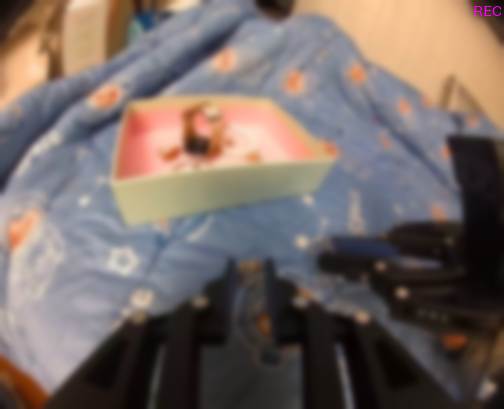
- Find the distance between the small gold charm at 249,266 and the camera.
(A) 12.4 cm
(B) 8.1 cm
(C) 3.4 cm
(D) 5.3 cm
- (A)
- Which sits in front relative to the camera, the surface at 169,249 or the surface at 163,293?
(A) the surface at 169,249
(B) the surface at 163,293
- (B)
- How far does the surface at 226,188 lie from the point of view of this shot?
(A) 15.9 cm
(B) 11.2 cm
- (A)
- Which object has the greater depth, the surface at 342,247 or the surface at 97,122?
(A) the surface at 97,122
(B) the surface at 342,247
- (A)
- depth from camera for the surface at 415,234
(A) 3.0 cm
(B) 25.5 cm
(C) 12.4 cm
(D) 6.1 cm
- (C)
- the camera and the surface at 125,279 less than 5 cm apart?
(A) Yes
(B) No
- (B)
